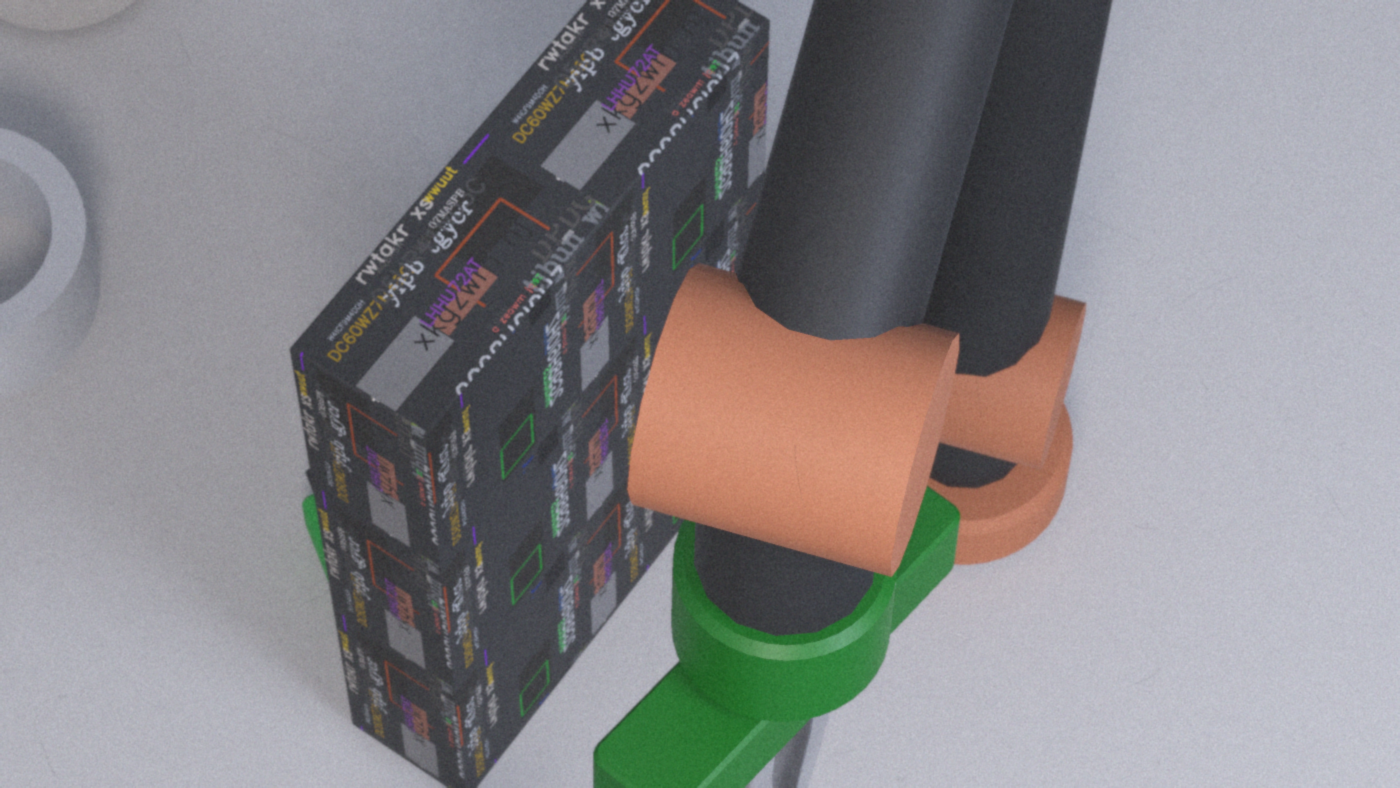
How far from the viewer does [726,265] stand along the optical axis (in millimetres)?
1537

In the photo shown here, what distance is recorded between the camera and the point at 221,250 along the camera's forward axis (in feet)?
5.689

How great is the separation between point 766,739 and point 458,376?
0.222m

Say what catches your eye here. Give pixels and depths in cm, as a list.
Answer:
- box [522, 373]: 140.3 cm

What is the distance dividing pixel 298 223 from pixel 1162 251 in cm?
35.5

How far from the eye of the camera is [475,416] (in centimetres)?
138.5

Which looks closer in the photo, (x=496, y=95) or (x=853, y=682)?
(x=853, y=682)

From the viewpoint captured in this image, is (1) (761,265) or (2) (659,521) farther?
(2) (659,521)

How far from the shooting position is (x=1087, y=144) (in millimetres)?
1760

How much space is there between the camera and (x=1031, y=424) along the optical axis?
157.5 centimetres

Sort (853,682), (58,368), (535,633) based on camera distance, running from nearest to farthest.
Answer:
1. (853,682)
2. (535,633)
3. (58,368)

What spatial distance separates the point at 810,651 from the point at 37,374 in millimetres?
628

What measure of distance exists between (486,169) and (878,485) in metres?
0.361

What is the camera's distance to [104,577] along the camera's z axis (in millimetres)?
1664

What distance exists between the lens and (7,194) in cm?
172.4

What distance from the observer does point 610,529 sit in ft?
5.218

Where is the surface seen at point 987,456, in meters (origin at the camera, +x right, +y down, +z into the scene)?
(0.110, 0.024, 1.623)

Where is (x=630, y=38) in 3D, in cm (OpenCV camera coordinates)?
(-2.3, -11.9, 142.3)
